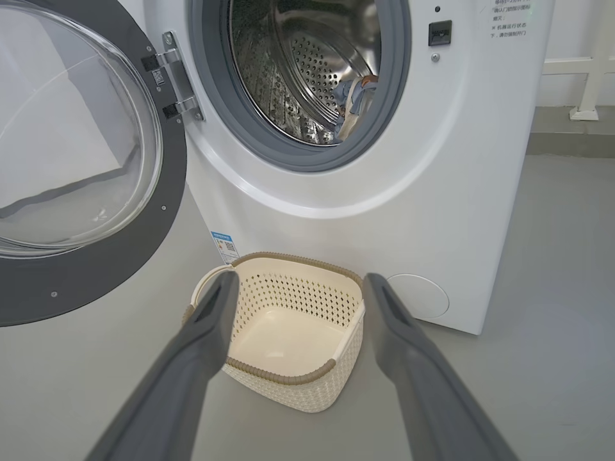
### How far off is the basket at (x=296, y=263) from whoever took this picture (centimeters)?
57.4 cm

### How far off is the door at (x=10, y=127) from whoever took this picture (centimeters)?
33.9 cm

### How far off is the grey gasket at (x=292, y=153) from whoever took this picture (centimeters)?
51.1 cm

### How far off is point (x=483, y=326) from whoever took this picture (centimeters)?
54.0 cm

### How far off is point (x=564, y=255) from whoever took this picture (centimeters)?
64.1 cm

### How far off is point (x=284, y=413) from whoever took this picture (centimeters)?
47.5 cm

